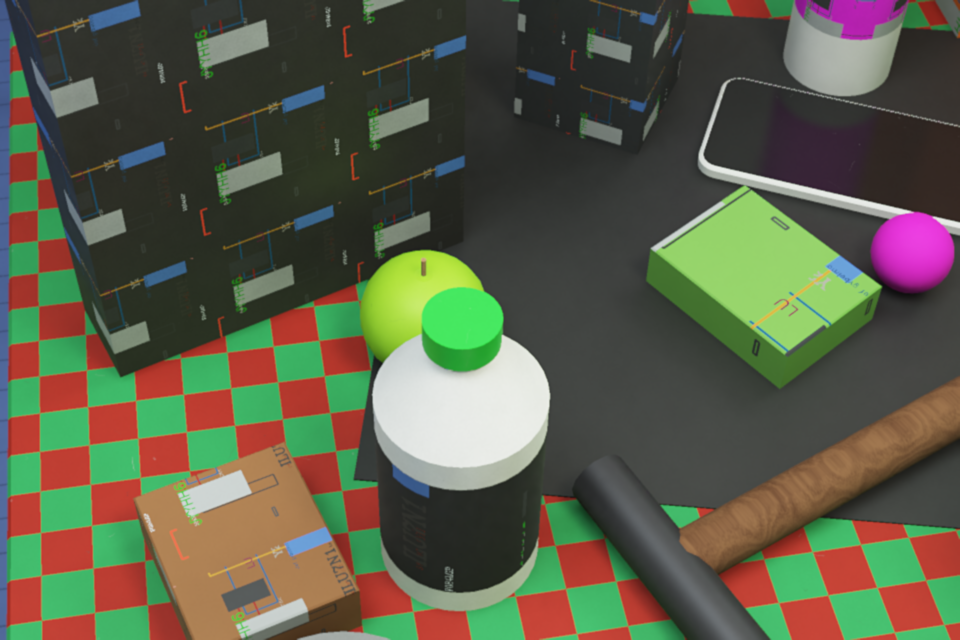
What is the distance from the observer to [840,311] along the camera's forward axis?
77.5 centimetres

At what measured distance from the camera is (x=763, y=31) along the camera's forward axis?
37.22 inches

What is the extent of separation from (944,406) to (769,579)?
11.5cm

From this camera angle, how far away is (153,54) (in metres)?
0.649

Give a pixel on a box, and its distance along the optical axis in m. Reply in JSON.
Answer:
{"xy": [762, 285], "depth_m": 0.785}

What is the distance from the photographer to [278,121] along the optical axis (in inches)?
27.93

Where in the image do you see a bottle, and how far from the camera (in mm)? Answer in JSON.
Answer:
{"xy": [460, 455], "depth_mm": 615}

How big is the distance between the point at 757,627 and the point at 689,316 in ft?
0.615

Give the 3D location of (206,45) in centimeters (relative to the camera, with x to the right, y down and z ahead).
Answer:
(-11.0, -11.0, 66.0)

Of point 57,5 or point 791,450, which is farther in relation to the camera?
point 791,450

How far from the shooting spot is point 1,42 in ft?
6.059

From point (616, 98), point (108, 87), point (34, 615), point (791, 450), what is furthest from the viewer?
point (616, 98)

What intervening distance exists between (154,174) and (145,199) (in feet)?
0.045

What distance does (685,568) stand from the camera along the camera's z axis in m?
0.681

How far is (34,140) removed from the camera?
34.61 inches

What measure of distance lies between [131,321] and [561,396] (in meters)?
0.202

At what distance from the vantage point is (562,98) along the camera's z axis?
0.869 metres

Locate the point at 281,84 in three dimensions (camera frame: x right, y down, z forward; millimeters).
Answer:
(-84, -100, 695)

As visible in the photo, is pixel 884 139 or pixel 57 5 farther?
pixel 884 139
